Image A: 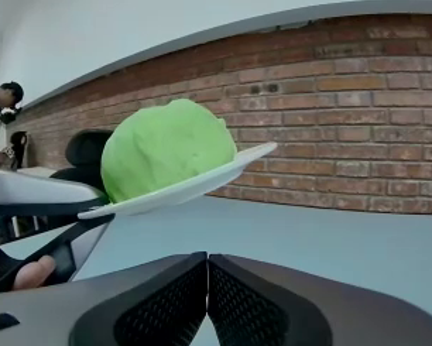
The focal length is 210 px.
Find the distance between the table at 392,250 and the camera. 40.7 centimetres.
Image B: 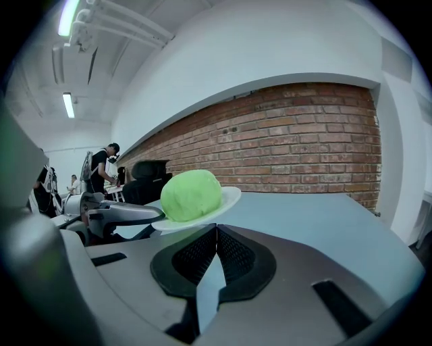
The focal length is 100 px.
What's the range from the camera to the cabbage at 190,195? 11.1 centimetres.
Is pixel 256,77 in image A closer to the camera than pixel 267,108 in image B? No.
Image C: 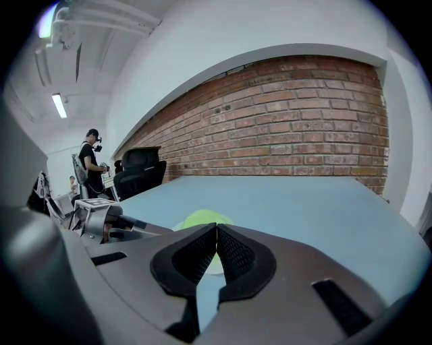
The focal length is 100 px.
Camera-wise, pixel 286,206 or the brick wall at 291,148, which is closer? Pixel 286,206.
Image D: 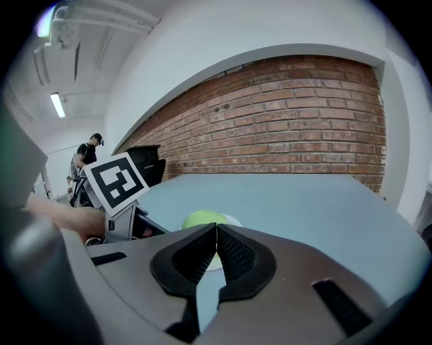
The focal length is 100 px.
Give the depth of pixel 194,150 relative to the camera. 77.3 centimetres.
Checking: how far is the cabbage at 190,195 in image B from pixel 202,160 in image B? 72.5 centimetres.
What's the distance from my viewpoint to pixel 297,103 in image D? 37.6 centimetres.
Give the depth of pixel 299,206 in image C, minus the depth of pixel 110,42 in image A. -66.6 centimetres.
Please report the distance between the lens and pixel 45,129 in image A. 171.9 centimetres.
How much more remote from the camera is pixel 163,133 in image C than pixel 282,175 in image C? 41.2 centimetres.
